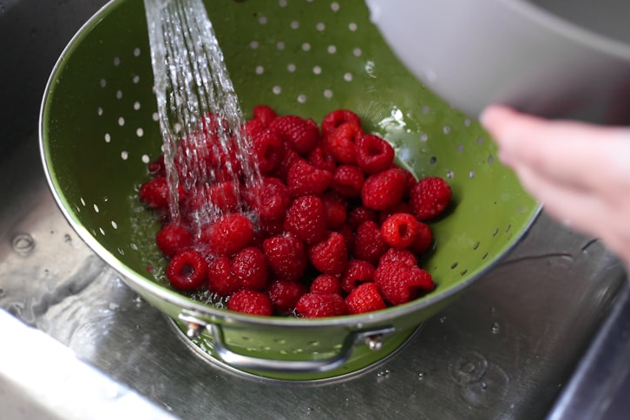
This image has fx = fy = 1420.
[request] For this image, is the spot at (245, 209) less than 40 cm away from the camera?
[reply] no
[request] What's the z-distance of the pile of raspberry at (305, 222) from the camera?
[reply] 69.5 cm
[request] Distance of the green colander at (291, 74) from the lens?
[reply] 77.4 cm
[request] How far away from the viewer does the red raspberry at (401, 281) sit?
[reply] 66.5 cm
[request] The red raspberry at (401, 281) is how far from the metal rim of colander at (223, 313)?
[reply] 11.4 cm
